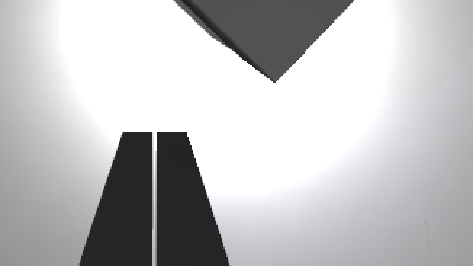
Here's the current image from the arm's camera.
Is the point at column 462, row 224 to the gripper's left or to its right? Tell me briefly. Easy: right.
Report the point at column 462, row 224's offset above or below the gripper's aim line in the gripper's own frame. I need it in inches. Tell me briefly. 6.3 inches down.
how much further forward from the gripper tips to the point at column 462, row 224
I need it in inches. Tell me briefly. 6.2 inches.
